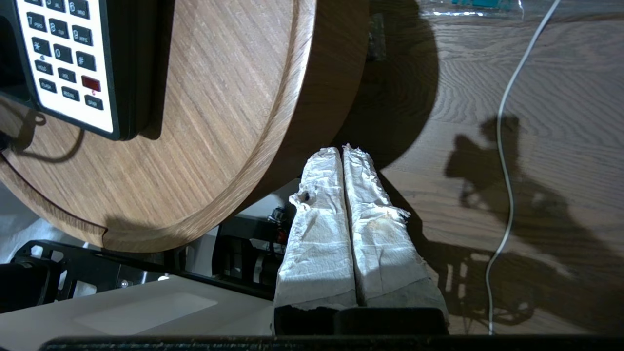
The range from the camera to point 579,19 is 57.2cm.
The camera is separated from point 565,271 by 68.1cm.
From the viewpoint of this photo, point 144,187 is 25.8cm away.
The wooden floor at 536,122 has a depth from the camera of 63.8cm.
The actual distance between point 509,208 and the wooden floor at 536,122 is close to 19.1cm.
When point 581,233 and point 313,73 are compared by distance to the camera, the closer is point 313,73.
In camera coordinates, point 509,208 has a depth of 69.2cm.
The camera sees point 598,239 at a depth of 64.7cm.
